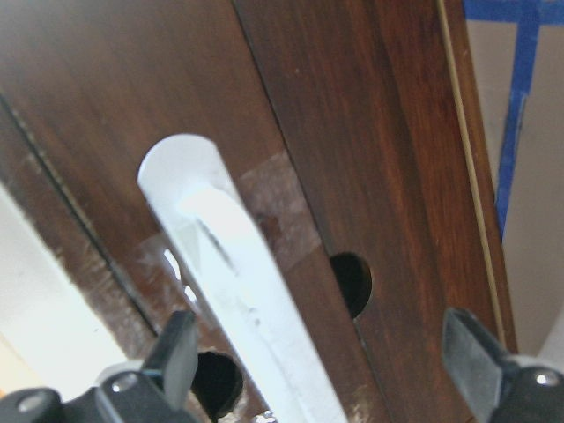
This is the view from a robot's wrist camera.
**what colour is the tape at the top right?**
blue

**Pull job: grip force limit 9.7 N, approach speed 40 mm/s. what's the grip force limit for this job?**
9.7 N

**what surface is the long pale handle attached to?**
a dark brown wooden panel

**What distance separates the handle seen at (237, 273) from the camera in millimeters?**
128 mm

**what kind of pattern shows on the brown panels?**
wood grain

